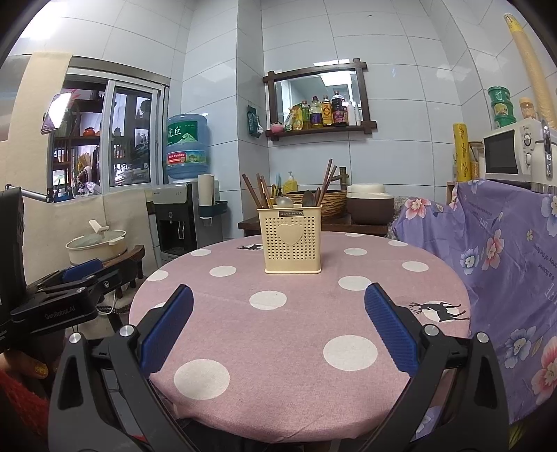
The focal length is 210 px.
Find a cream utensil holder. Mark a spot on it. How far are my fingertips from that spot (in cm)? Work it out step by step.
Where the fingertips would meet: at (280, 283), depth: about 12.9 cm
Cream utensil holder: at (291, 233), depth: about 47.1 cm
Ahead = object depth - fingertip depth = 47.1 - 12.9 = 34.2 cm
Right of the fingertips: about 2.5 cm
Down from the fingertips: about -1.7 cm
Distance = sqrt(ahead^2 + right^2 + down^2) = sqrt(34.2^2 + 2.5^2 + (-1.7)^2) = 34.3 cm
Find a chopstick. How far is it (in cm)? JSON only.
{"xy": [256, 200], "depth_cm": 47.4}
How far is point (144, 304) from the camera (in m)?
0.350
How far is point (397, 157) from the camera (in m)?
1.203
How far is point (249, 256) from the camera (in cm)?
63.1
